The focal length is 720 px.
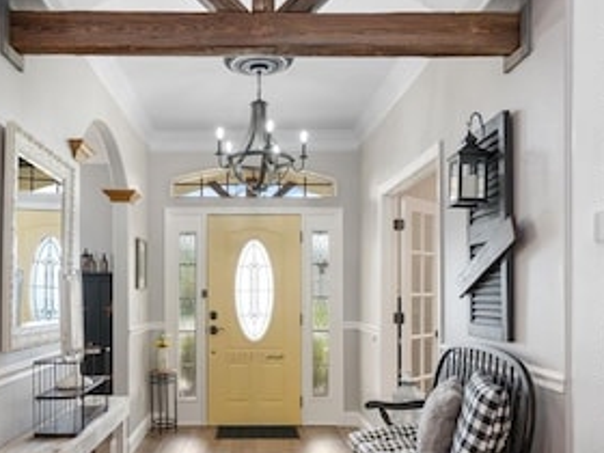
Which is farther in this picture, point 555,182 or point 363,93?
point 363,93

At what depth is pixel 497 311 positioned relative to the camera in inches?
122

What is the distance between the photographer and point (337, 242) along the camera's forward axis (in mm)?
6868

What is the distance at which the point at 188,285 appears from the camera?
6745mm

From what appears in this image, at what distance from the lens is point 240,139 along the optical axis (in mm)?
6848

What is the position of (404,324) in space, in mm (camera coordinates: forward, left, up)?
(5658, -793, -782)

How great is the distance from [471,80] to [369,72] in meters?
1.68

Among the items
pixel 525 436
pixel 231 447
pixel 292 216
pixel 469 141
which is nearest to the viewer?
pixel 525 436

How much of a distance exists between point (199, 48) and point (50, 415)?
5.59 ft

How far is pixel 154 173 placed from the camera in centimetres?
681

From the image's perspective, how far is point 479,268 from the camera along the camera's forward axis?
3193 mm

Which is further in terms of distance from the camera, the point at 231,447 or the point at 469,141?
the point at 231,447

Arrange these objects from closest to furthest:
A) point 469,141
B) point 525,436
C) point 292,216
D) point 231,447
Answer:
point 525,436, point 469,141, point 231,447, point 292,216

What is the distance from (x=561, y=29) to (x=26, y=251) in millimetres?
2195

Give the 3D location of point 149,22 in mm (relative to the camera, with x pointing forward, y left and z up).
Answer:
(2761, 581, 762)

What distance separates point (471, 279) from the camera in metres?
3.31

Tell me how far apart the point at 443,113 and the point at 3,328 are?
8.63ft

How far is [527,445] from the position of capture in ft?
8.54

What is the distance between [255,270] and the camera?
6784 millimetres

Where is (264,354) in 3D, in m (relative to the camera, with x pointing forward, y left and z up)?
(6.71, 0.37, -1.23)

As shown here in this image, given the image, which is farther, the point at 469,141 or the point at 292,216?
the point at 292,216

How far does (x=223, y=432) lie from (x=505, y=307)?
3.97 m

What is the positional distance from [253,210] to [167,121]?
1138 millimetres
